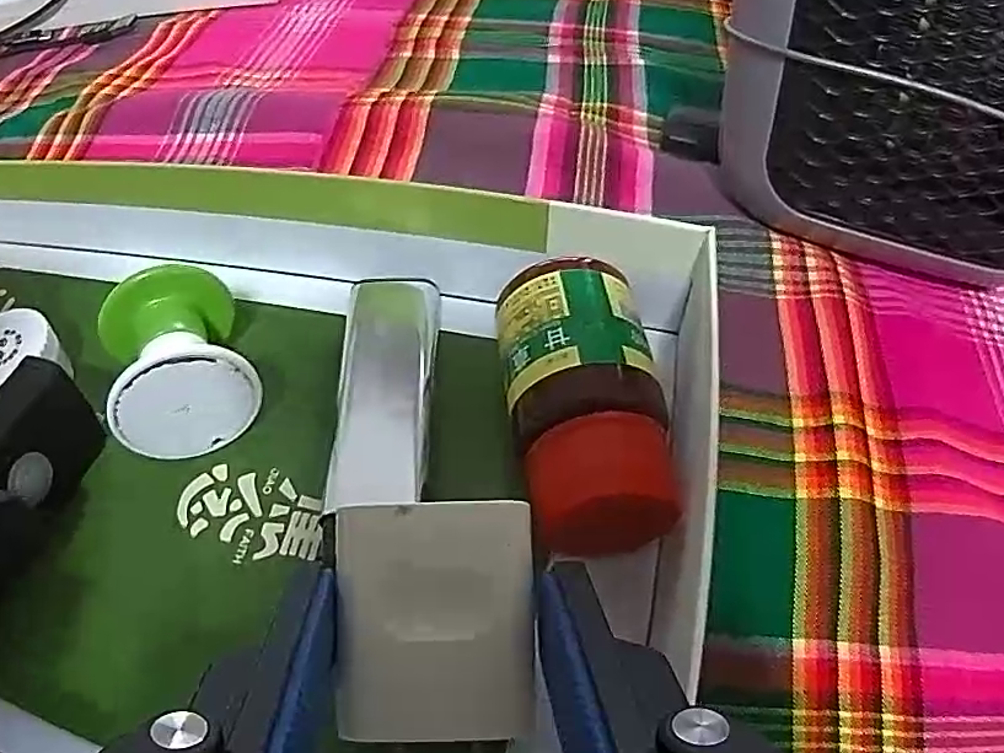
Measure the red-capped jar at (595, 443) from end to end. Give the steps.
Physical size ≈ 6.1 cm
Opposite edges: (553, 259), (621, 552)
Size in pixels = √((621 - 553)² + (552 - 259)²) = 301 px
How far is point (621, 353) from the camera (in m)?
0.141
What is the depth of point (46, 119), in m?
0.271
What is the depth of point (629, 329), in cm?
14.6
